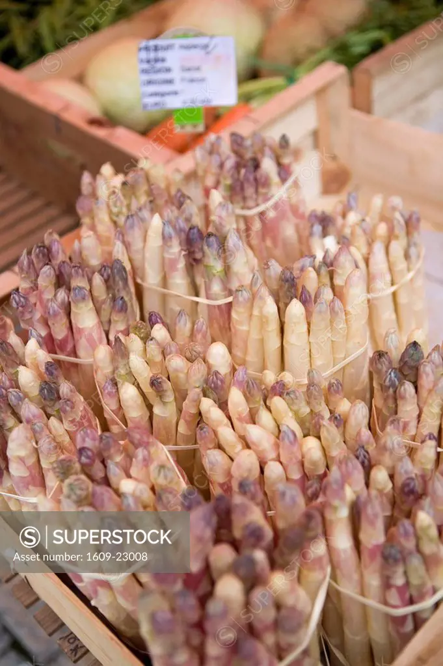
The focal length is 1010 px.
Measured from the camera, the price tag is 110.3 centimeters away.
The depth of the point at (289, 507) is 71.7 centimeters.
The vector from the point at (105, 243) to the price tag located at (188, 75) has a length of 24.8 centimeters.
